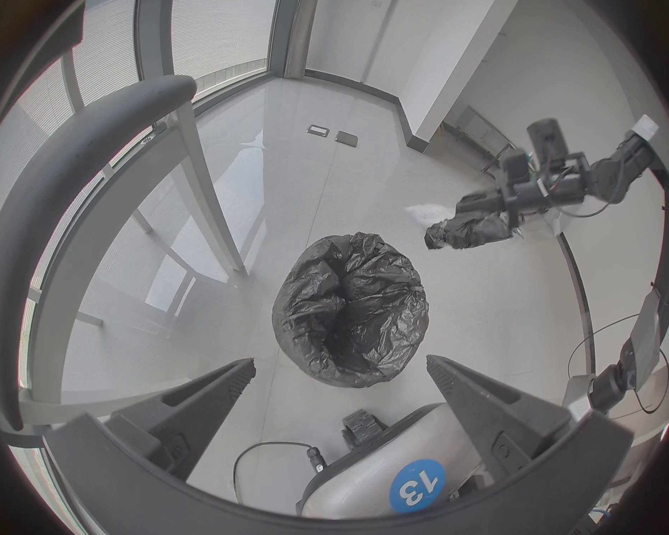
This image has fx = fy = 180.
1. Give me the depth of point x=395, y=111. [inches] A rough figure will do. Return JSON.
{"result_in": 59}
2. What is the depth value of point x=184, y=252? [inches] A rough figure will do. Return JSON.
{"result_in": 18}
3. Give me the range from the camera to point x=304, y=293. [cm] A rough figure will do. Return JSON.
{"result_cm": 25}
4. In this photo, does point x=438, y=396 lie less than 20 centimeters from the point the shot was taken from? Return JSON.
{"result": false}
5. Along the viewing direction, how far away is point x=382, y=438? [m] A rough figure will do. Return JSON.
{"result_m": 0.23}
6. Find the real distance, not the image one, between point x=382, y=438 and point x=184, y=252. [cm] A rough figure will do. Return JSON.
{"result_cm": 65}
